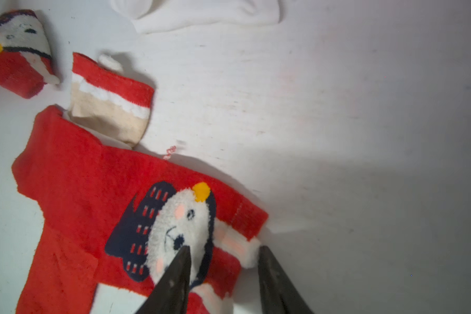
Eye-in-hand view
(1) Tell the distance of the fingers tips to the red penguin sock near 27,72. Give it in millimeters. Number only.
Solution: 207
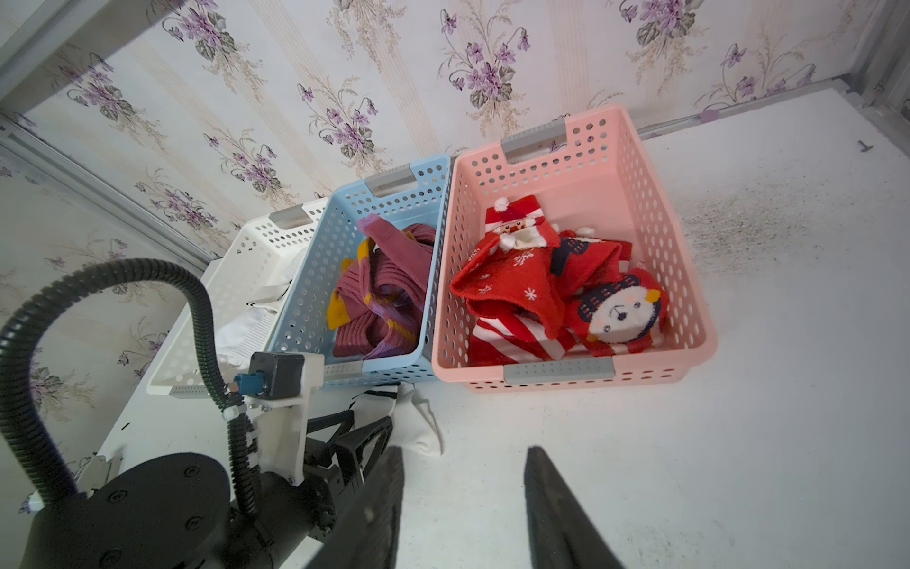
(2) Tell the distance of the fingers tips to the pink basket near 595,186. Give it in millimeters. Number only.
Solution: 410
